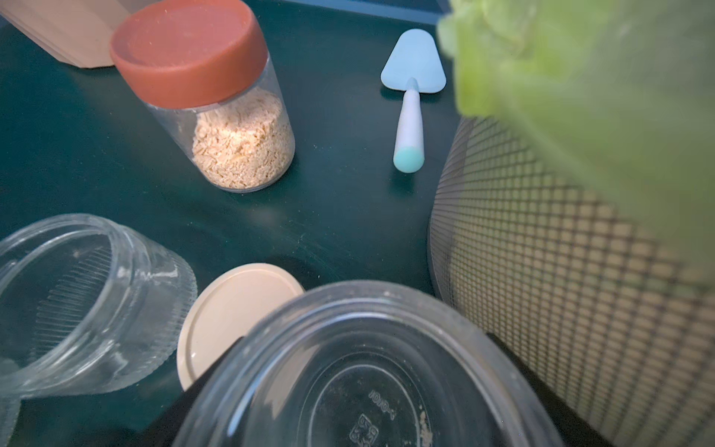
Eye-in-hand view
(1) From the gripper's fingertips, what is the position of the pale blue trowel, in millimetres? Axes: x right, y down, z forward.
Solution: [66, -203, 205]
